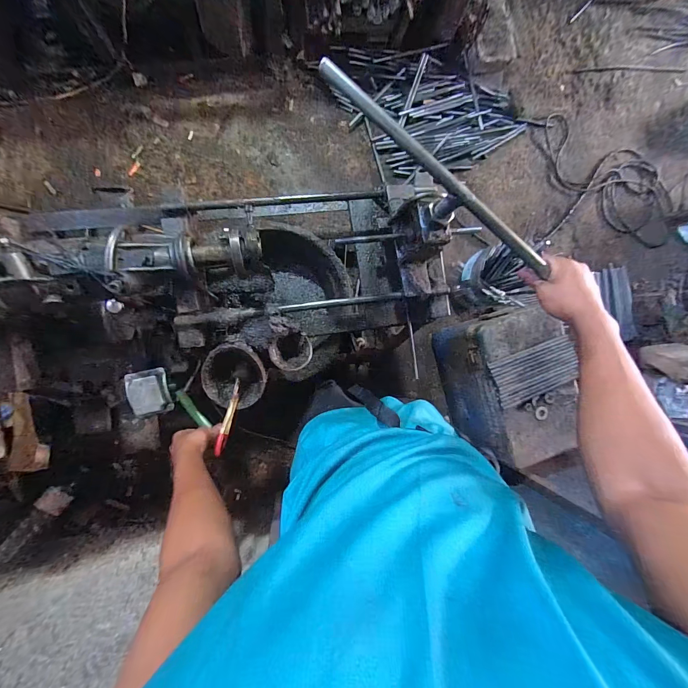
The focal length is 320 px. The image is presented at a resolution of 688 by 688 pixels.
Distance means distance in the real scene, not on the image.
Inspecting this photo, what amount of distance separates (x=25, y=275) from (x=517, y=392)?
1.192m

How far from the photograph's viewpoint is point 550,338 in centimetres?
102.9

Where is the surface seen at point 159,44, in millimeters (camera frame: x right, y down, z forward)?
(-676, -1096, 1189)

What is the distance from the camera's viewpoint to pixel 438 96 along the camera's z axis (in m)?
1.415

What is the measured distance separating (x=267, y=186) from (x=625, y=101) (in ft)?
5.988

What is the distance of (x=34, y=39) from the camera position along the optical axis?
1.135m

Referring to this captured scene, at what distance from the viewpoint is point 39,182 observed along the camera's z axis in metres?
1.170

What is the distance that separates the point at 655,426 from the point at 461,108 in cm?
157.1

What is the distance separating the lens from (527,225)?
147.7 centimetres

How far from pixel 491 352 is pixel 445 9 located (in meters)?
1.373

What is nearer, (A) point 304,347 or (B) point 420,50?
(A) point 304,347

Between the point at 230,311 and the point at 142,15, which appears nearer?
the point at 230,311

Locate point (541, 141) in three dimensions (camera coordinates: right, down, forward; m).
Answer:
(0.921, -0.948, 1.519)

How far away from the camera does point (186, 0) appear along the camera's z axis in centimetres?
113.2

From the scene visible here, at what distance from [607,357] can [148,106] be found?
5.396 feet

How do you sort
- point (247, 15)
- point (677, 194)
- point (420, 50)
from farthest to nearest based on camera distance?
point (677, 194), point (420, 50), point (247, 15)

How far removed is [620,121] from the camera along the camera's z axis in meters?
1.617

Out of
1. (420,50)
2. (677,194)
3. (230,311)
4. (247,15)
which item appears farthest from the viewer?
(677,194)

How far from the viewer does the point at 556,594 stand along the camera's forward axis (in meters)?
0.214

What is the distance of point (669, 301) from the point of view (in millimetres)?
1499

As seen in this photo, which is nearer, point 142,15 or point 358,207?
point 358,207

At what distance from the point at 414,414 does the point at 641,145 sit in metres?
2.102

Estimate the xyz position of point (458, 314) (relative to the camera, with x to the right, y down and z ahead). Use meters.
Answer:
(0.510, -0.132, 1.449)
